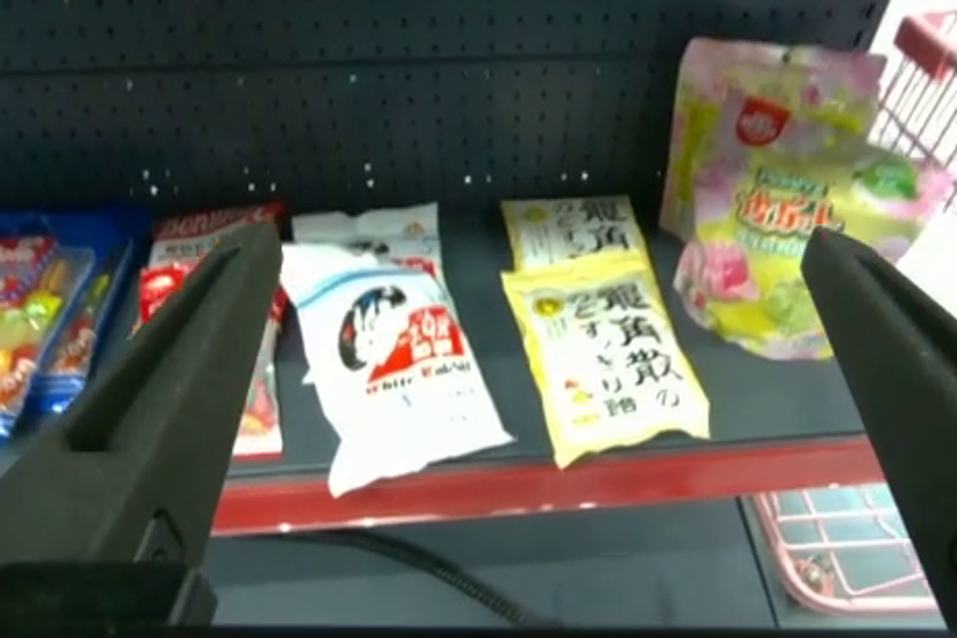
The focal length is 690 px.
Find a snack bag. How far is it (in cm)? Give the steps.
Pixel: (394, 369)
Edges: (353, 253), (421, 468)
Apparent size = √((421 − 353)² + (468 − 253)²) = 225 px
True size ≈ 17.7 cm
Distance from the camera = focal length × true size ÷ apparent size = 690 × 17.7 ÷ 225 = 54.3 cm
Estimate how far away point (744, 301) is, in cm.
55.3
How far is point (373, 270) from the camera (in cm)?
53.9
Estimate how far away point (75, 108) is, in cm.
58.1
